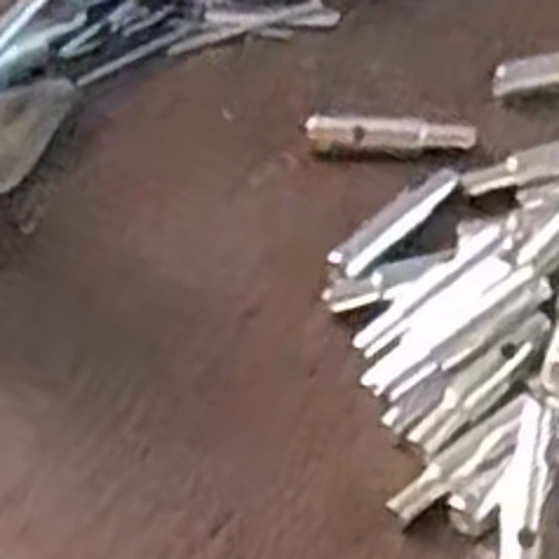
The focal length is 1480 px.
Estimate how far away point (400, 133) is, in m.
0.457
